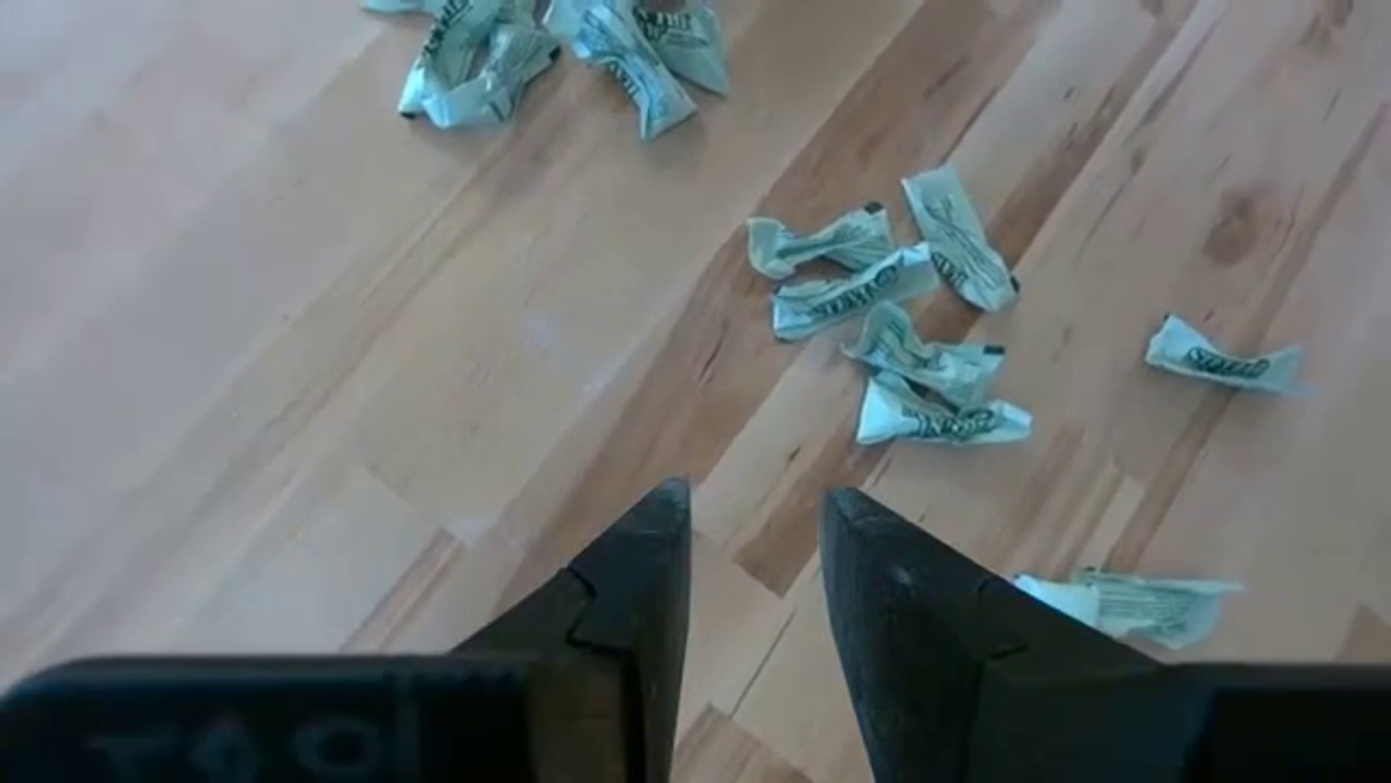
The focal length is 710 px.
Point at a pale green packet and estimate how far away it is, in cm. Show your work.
Position in the image: (948, 368)
Edges: (865, 324), (992, 381)
Apparent size = sqrt((992 - 865)^2 + (381 - 324)^2) = 139 px
Physical size ≈ 4.9 cm
Depth = focal length * physical size / apparent size = 710 * 4.9 / 139 = 25.0 cm
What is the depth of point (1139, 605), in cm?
23.9
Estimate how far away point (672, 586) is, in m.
0.079
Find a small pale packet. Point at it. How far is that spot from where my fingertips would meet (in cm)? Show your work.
Where the fingertips would meet: at (766, 522), depth ≈ 11.0 cm
Small pale packet: at (853, 240), depth ≈ 24.2 cm
Ahead = object depth - fingertip depth = 24.2 - 11.0 = 13.2 cm
Right of the fingertips ≈ 4.2 cm
Down from the fingertips ≈ -7.4 cm
Total distance = sqrt(ahead^2 + right^2 + down^2) = sqrt(13.2^2 + 4.2^2 + (-7.4)^2) = 15.7 cm
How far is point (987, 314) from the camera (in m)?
0.257
